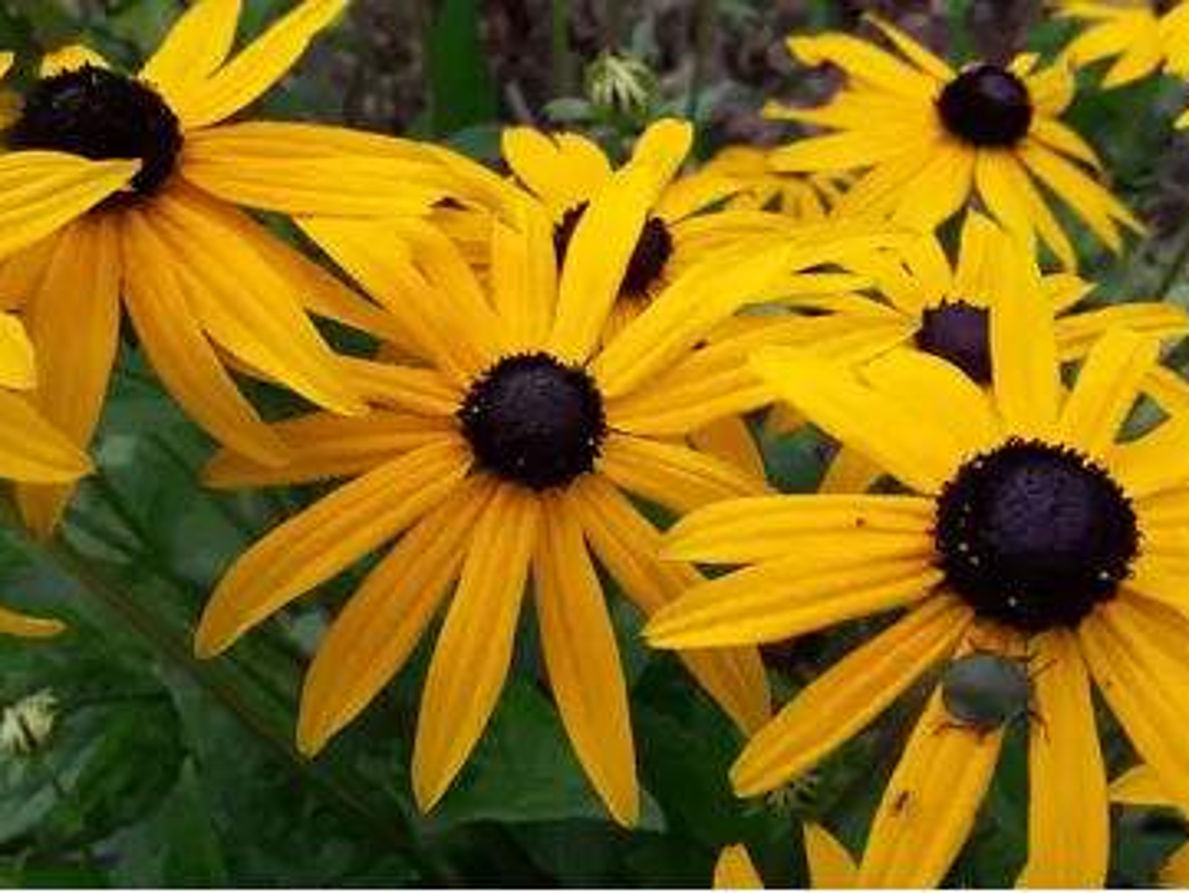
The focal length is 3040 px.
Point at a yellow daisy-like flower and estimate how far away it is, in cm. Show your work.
Position in the image: (508, 472)
Endpoints: (317, 749), (660, 169)
Size in pixels = sqrt((660 - 317)**2 + (749 - 169)**2) = 674 px
Physical size ~ 6.3 cm
Depth = focal length * physical size / size in pixels = 3040 * 6.3 / 674 = 28.4 cm
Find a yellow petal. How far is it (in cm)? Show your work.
Position in the image: (584, 660)
Endpoints: (548, 499), (624, 825)
Size in pixels = sqrt((624 - 548)**2 + (825 - 499)**2) = 335 px
Physical size ~ 3.1 cm
Depth = focal length * physical size / size in pixels = 3040 * 3.1 / 335 = 28.1 cm
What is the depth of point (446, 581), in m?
0.28
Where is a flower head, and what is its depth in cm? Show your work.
Position in the image: (953, 140)
Endpoints: (769, 107), (1137, 222)
Size in pixels = sqrt((1137 - 769)**2 + (222 - 107)**2) = 386 px
Physical size ~ 5.0 cm
Depth = focal length * physical size / size in pixels = 3040 * 5.0 / 386 = 39.4 cm
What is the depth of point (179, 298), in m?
0.27
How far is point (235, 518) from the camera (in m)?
0.37
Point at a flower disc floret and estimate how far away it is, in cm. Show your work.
Position in the image: (1035, 535)
Endpoints: (937, 515), (1134, 555)
Size in pixels = sqrt((1134 - 937)**2 + (555 - 515)**2) = 201 px
Physical size ~ 1.8 cm
Depth = focal length * physical size / size in pixels = 3040 * 1.8 / 201 = 27.2 cm
